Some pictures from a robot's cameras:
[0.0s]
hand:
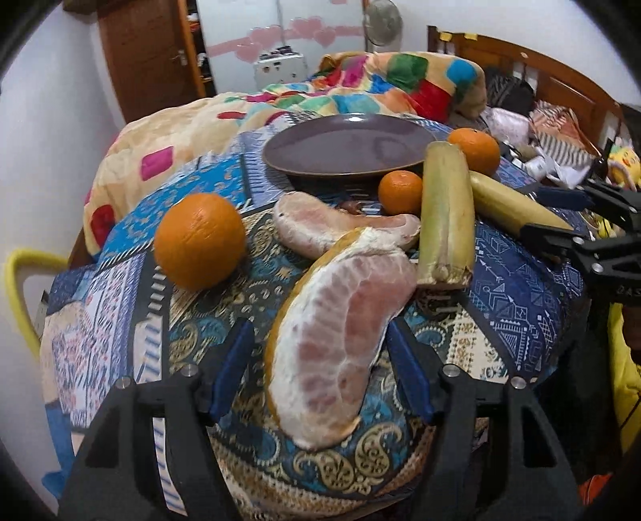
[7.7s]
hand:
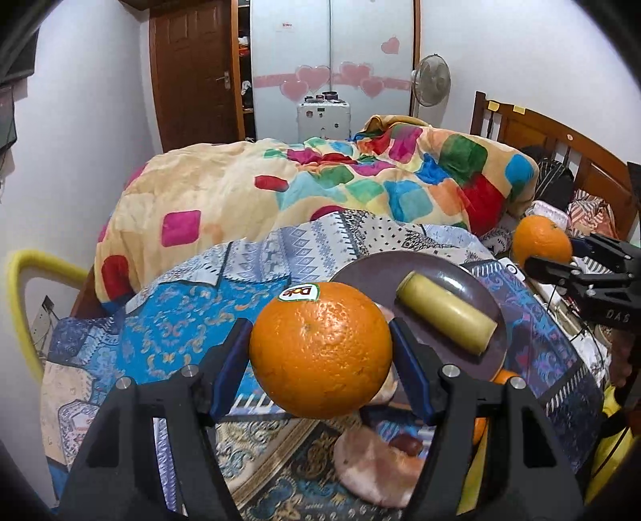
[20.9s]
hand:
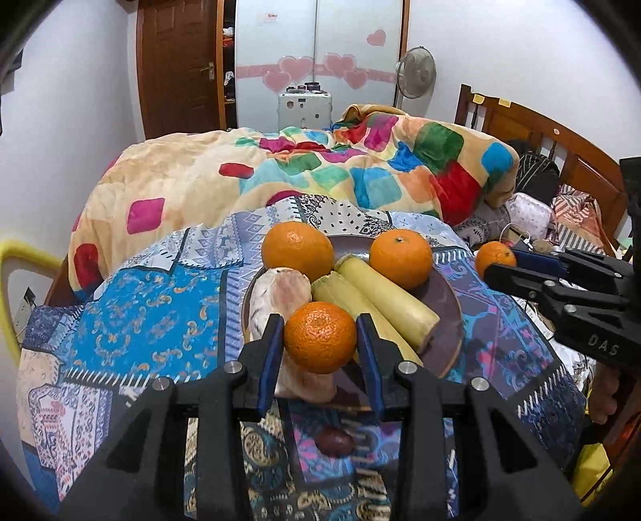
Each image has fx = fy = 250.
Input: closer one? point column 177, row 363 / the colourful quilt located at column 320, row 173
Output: point column 177, row 363
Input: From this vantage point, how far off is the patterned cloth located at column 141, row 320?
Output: 0.197 metres
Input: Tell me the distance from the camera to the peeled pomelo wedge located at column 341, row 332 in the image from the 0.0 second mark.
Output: 0.101 metres
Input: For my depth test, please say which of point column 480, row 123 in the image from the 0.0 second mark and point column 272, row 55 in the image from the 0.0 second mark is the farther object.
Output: point column 272, row 55 in the image from the 0.0 second mark
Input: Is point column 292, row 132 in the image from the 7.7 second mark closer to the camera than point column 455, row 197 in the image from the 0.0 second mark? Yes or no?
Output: no
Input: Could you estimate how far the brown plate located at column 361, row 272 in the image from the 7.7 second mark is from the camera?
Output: 0.276 metres
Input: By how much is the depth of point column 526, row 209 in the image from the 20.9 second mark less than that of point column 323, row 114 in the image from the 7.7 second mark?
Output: 0.780 metres
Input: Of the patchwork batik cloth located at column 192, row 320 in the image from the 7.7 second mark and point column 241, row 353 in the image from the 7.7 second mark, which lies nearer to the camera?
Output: point column 241, row 353 in the image from the 7.7 second mark
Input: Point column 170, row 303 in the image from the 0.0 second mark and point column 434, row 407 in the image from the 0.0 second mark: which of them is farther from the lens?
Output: point column 170, row 303 in the image from the 0.0 second mark
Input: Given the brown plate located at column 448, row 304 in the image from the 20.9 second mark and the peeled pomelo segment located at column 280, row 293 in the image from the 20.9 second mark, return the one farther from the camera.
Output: the brown plate
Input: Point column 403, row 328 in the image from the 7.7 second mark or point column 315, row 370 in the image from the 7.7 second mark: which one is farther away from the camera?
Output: point column 403, row 328 in the image from the 7.7 second mark
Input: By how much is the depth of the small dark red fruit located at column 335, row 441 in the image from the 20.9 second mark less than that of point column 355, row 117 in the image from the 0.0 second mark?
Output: 0.180 metres
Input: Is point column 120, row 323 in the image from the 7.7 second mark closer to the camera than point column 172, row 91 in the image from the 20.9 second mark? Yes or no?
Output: yes
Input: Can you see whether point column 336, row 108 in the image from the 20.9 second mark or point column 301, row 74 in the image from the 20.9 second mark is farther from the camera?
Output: point column 336, row 108 in the image from the 20.9 second mark
